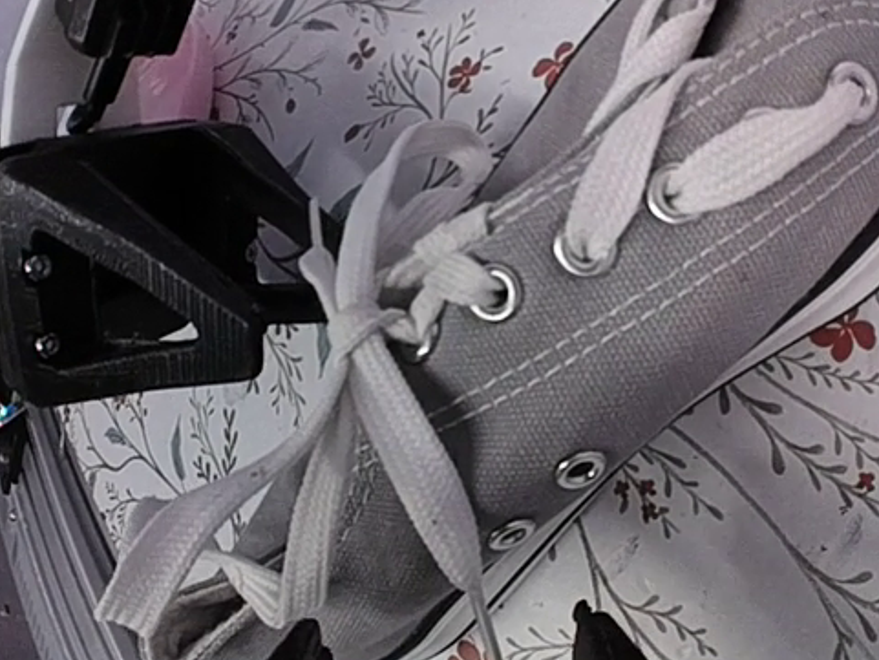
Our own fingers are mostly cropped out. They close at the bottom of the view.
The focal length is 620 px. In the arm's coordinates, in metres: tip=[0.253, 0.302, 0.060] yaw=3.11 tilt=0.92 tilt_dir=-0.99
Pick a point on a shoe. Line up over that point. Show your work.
Shoe: pixel (784, 110)
Spot straight below the gripper: (590, 595)
Offset right in the image ≈ 0.062 m
Offset up in the image ≈ 0.074 m
Image right, in the arm's axes = (cos(yaw), sin(yaw)) = (cos(3.11), sin(3.11)) = (-1.000, 0.032)
Image up, in the arm's axes = (-sin(yaw), cos(yaw)) = (-0.032, -1.000)
Move = offset right × image right + offset up × image up = 0.062 × (-1.000, 0.032) + 0.074 × (-0.032, -1.000) = (-0.064, -0.072) m
Target = tip + move = (0.253, 0.302) + (-0.064, -0.072) = (0.189, 0.230) m
Distance to move = √((-0.064)² + (-0.072)²) = 0.096 m
Already lined up (within 0.02 m)? 0.096 ≥ 0.02, so no
